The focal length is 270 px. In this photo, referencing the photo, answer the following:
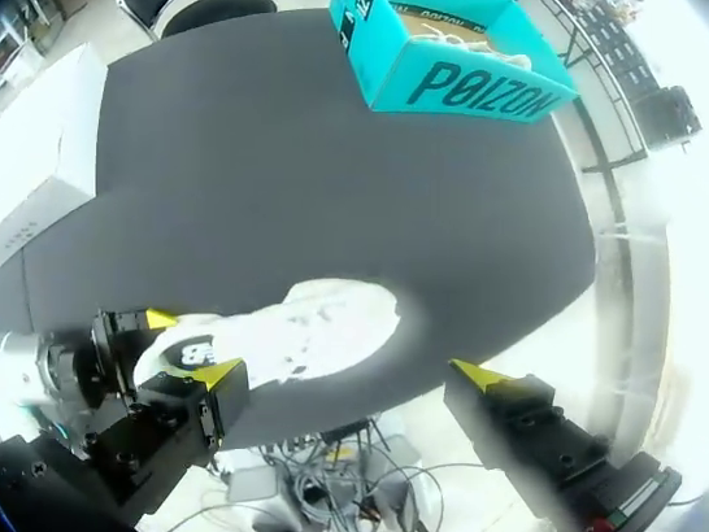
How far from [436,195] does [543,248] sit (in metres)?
0.26

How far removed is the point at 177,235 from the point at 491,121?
1.818 ft

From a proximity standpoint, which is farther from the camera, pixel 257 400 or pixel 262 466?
pixel 262 466

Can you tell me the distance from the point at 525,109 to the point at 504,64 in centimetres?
19.4

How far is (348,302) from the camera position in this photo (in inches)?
10.95

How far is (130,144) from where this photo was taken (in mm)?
273

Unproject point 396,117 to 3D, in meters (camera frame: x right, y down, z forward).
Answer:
(0.065, -0.227, 0.372)

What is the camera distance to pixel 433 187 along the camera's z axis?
38.0 cm

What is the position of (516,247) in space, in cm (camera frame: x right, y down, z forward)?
(28.1, -3.3, 41.8)

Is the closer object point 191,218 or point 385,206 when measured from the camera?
point 191,218

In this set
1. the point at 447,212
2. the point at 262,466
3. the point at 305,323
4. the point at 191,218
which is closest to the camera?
the point at 305,323

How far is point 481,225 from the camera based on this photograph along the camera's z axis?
0.40 m

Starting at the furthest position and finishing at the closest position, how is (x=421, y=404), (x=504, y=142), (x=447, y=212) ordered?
(x=421, y=404) → (x=504, y=142) → (x=447, y=212)

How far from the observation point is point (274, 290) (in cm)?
32.2

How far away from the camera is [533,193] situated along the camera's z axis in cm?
43.8

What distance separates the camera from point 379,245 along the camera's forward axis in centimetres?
35.6

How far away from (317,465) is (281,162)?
1.11 m

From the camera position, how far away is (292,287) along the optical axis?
12.72 inches

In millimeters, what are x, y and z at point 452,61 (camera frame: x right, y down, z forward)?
(121, -250, 252)

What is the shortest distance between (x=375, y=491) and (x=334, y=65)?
4.045 ft

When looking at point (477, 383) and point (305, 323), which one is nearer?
point (477, 383)

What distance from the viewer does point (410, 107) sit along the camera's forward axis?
36.3cm

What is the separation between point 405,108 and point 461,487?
1989 millimetres
